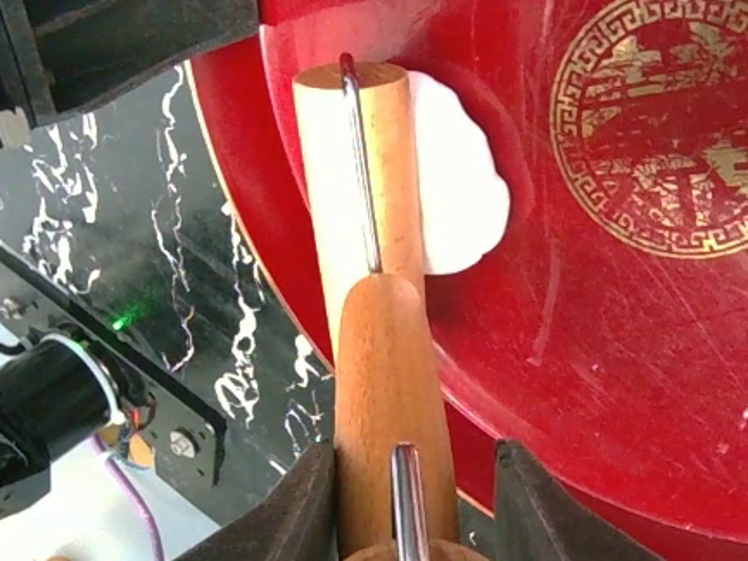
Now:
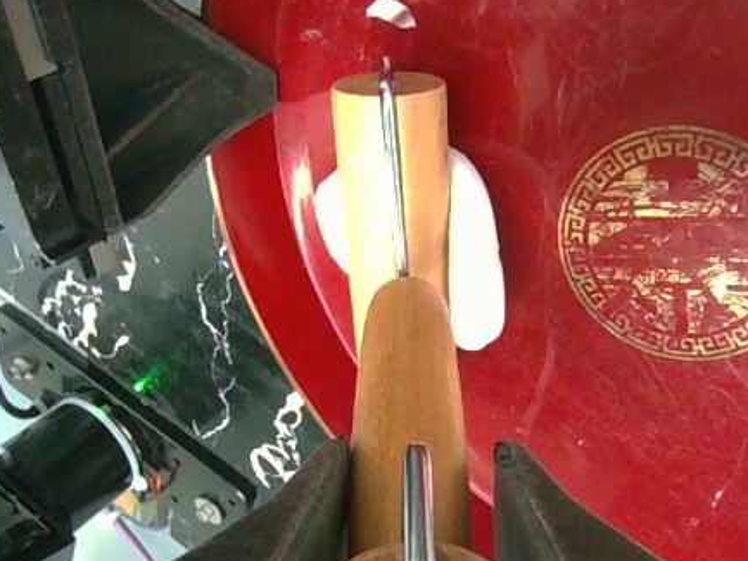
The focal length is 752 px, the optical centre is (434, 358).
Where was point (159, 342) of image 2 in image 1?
[126, 274]
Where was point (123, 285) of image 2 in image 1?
[89, 217]
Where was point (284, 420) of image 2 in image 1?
[239, 347]
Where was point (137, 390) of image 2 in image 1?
[115, 328]
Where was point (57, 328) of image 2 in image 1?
[39, 267]
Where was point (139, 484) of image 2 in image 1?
[117, 418]
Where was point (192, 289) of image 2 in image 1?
[147, 216]
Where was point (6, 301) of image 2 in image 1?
out of view
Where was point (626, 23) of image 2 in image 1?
out of view
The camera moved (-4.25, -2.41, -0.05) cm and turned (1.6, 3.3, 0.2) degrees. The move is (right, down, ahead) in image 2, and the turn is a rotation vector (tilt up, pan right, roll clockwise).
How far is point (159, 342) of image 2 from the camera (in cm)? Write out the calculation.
In image 1: (126, 274)
Lens distortion: small
With the camera's turn undone = (126, 274) rotated by (-1.6, -3.3, -0.2) degrees = (75, 294)
Parallax in x = 75 - 159 = -84 px
Pixels from centre = 75 - 434 = -359 px
Depth = (focal length × move right - pixels from centre × move ahead) / parallax = (752 × (-4.25) - (-359) × (-0.05)) / (-84) = (-3196 - 17.95) / (-84) = -3213.95 / (-84) = 38.3 cm
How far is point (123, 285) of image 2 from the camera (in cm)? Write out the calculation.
In image 1: (89, 217)
Lens distortion: small
With the camera's turn undone = (89, 217) rotated by (-1.6, -3.3, -0.2) degrees = (36, 236)
Parallax in x = 36 - 123 = -87 px
Pixels from centre = 36 - 434 = -398 px
Depth = (focal length × move right - pixels from centre × move ahead) / parallax = (752 × (-4.25) - (-398) × (-0.05)) / (-87) = (-3196 - 19.9) / (-87) = -3215.9 / (-87) = 37.0 cm
